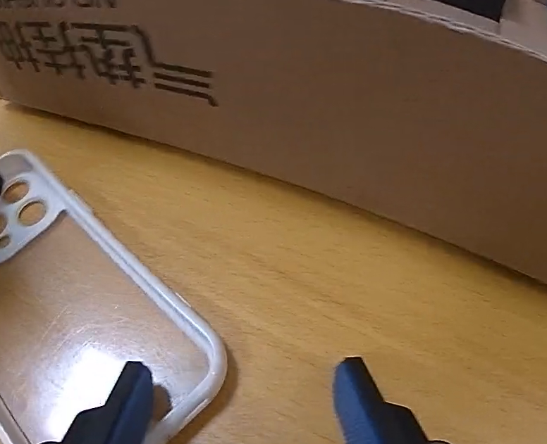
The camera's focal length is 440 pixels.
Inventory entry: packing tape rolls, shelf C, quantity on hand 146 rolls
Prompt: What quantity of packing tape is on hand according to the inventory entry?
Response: 146 rolls

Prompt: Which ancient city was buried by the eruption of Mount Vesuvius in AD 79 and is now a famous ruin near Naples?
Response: The city was Pompeii.

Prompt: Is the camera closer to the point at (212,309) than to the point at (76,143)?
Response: Yes

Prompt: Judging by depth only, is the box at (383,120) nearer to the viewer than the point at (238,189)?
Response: Yes

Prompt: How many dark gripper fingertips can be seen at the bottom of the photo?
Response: Two

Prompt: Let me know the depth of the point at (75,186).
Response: Approximately 179 millimeters

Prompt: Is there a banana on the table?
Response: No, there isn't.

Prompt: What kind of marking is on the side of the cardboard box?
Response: It has dark printed characters with some lines beside them.

